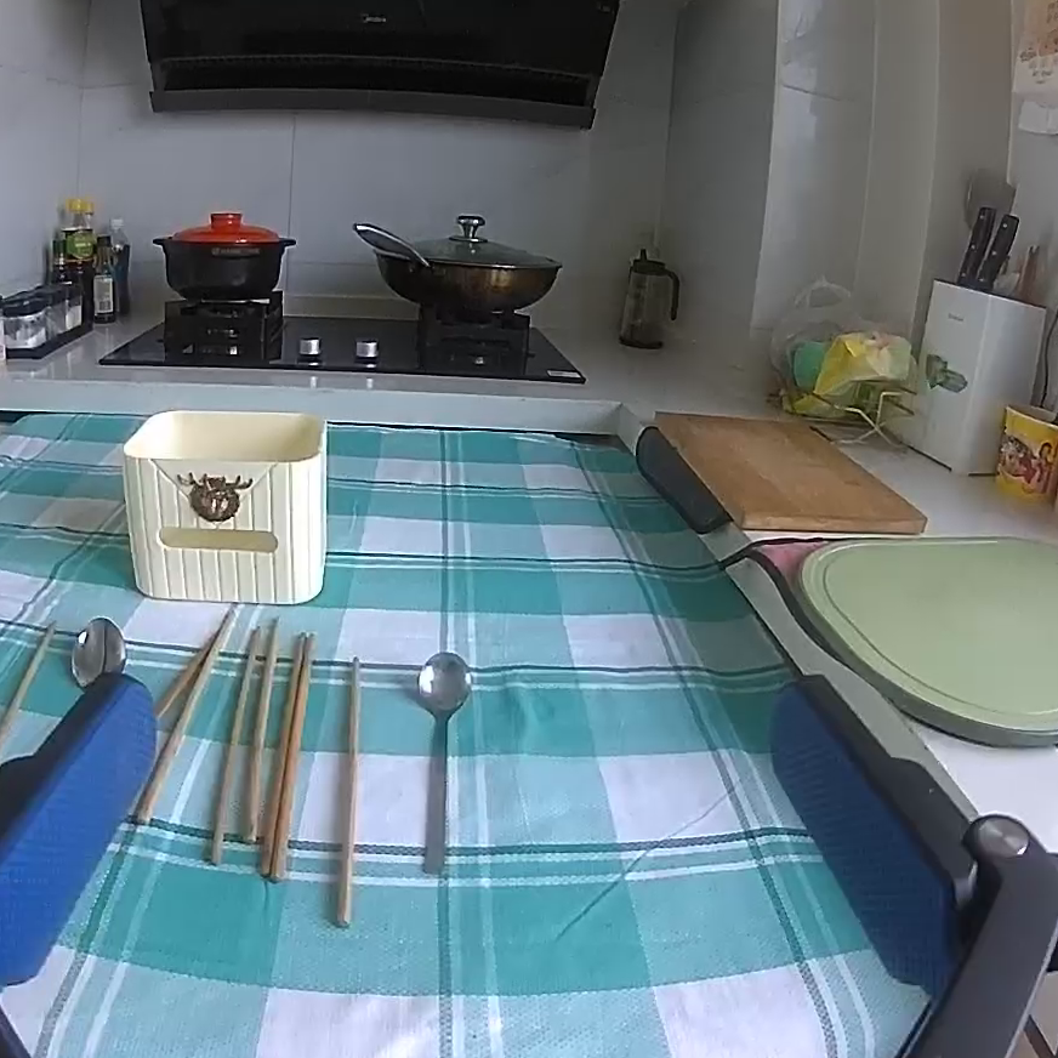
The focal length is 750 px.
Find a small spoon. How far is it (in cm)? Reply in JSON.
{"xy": [443, 681], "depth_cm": 48.8}
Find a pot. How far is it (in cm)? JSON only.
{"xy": [462, 276], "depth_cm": 114.2}
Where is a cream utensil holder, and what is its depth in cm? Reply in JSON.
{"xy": [220, 489], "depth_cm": 54.9}
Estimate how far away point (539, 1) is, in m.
1.174
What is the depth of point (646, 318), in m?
1.453
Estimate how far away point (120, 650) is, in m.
0.481
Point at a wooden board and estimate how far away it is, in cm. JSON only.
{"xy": [773, 473], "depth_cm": 73.9}
